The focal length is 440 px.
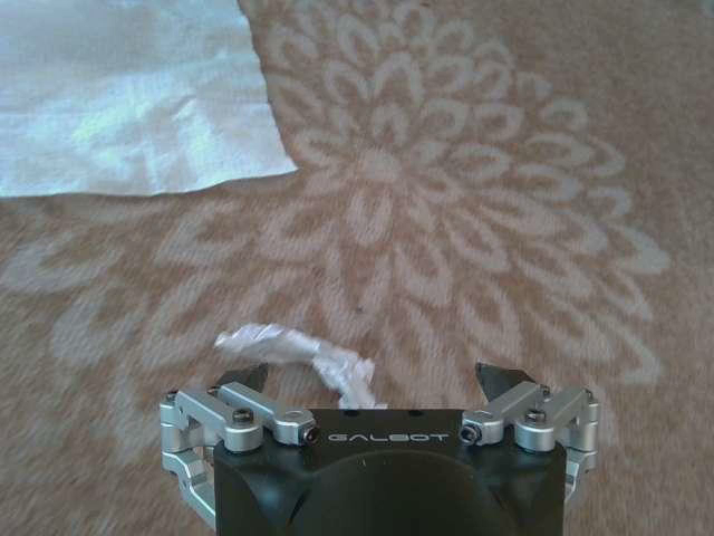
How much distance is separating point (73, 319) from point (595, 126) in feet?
1.468

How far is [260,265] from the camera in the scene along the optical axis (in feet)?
0.865

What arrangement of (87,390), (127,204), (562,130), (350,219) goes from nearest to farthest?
(87,390) → (127,204) → (350,219) → (562,130)

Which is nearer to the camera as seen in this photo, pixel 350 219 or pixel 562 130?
pixel 350 219

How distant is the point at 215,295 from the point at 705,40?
670 mm

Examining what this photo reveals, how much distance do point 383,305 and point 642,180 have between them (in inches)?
11.26

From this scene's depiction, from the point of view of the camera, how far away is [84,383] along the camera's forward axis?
0.212m

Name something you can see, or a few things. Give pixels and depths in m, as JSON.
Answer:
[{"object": "crumpled paper scrap", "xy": [299, 355], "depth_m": 0.242}]

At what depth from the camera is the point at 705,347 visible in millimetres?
315

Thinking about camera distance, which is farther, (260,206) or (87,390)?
(260,206)

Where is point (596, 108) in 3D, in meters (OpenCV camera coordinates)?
(0.239, -0.159, 0.421)

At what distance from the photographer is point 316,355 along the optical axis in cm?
24.3

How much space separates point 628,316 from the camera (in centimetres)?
31.2

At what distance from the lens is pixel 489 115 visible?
0.379 metres

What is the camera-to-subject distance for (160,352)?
0.227 m

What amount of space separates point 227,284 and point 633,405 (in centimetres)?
26.7

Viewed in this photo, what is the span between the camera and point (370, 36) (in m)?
0.390

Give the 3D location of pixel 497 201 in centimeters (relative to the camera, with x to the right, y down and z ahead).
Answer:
(11.2, -5.4, 33.4)
